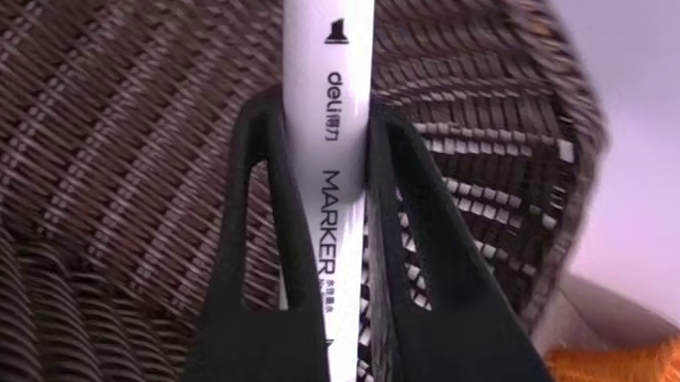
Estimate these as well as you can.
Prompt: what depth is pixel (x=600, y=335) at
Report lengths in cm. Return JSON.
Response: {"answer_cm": 51.6}

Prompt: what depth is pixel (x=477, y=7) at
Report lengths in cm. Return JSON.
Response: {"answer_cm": 21.3}

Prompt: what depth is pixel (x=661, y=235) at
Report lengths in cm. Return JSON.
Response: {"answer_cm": 36.8}

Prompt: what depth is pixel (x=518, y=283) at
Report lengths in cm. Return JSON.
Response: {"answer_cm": 25.9}

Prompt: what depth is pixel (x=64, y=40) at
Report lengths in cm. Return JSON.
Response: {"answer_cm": 20.0}

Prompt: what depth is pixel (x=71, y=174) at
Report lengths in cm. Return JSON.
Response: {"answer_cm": 21.0}

